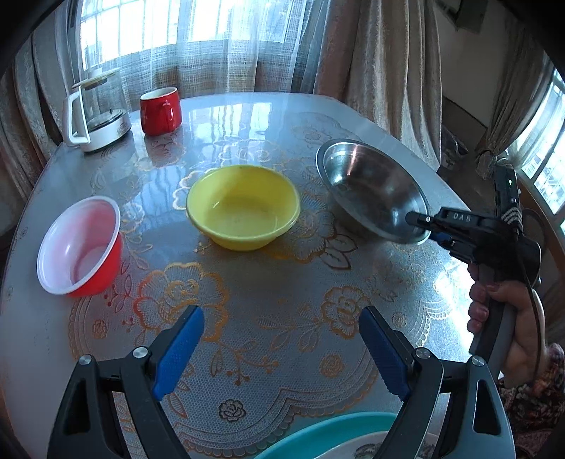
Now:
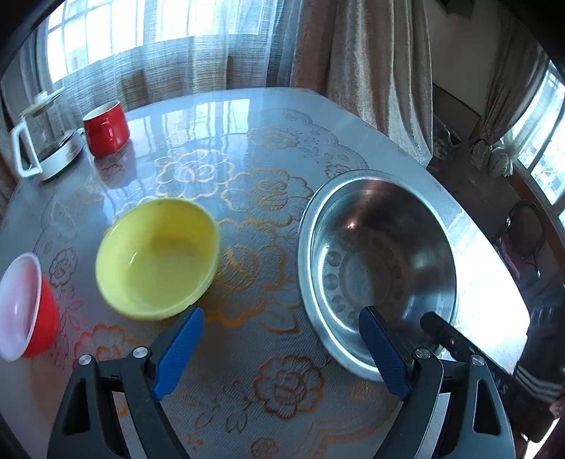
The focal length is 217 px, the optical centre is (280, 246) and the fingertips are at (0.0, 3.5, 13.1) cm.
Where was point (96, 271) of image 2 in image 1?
[188, 208]
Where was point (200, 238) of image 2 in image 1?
[274, 198]
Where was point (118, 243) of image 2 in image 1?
[205, 191]
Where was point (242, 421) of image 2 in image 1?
[313, 340]
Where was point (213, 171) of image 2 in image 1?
[269, 155]
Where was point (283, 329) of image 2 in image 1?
[340, 267]
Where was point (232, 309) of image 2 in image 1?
[301, 250]
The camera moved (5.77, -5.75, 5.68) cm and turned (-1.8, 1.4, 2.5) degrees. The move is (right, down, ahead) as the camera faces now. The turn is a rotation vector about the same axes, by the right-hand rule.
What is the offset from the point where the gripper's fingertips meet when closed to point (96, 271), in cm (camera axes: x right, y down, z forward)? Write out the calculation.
In image 1: (188, 208)
Lens distortion: too large to triangulate
Depth ≈ 13.0 cm
Right of the camera ≈ -15.1 cm
Down from the camera ≈ 2.1 cm
From the fingertips = (right, down, depth) − fingertips = (-15.1, 2.1, 13.0) − (0.0, 3.5, 13.1) = (-15.1, -1.4, -0.1) cm
Would closing now pinch that exact spot? no
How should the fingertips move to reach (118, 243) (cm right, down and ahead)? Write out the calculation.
In image 1: (205, 191)
Lens distortion: too large to triangulate
Depth ≈ 15.5 cm
Right of the camera ≈ -14.5 cm
Down from the camera ≈ -0.2 cm
From the fingertips = (right, down, depth) − fingertips = (-14.5, -0.2, 15.5) − (0.0, 3.5, 13.1) = (-14.5, -3.7, 2.4) cm
Would closing now pinch that exact spot? no
